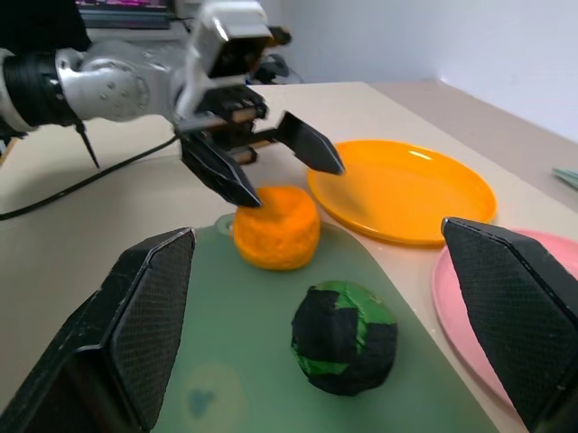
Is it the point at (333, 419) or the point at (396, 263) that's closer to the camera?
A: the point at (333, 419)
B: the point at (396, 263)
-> A
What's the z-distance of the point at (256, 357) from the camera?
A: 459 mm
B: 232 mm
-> B
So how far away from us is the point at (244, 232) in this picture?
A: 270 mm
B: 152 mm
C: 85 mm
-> A
